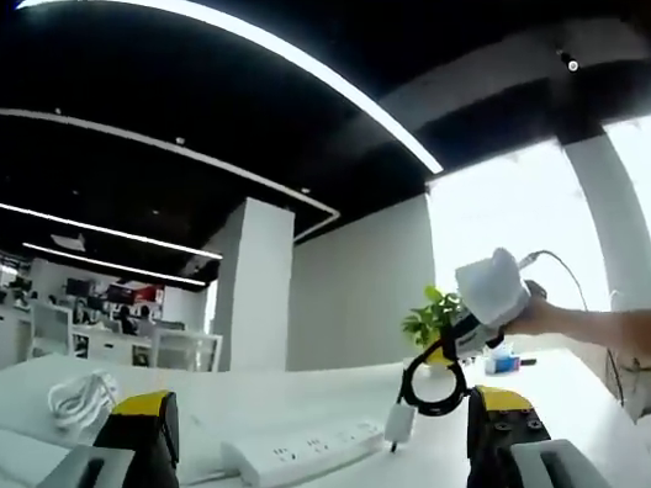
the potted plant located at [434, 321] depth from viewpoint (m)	0.905
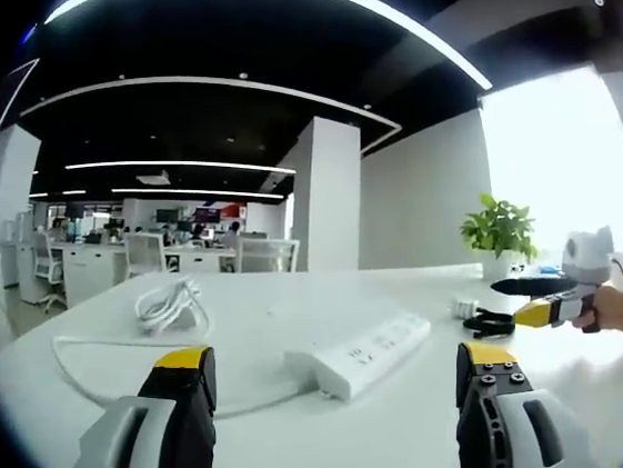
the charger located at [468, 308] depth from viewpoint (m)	0.347
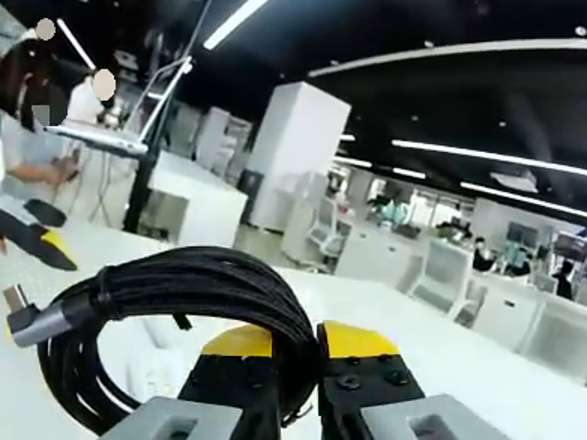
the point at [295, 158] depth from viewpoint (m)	4.923
